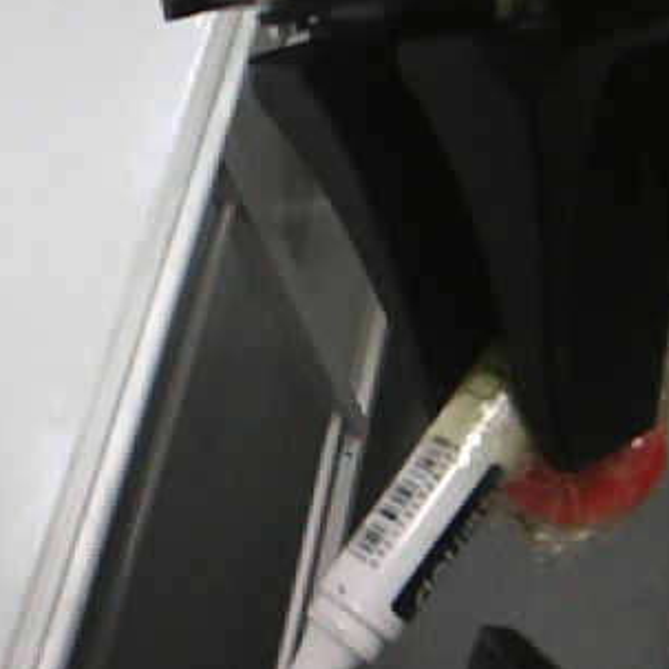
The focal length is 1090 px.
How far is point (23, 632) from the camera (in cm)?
34.9
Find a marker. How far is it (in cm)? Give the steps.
Pixel: (429, 513)
Edge pixels: (351, 540), (429, 595)
Size in the image = sqrt((429 - 351)**2 + (595 - 540)**2) = 95 px
Actual size ~ 1.4 cm
Depth = focal length * actual size / size in the image = 1090 * 1.4 / 95 = 16.1 cm
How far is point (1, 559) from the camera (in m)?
0.355
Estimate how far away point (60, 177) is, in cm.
40.8
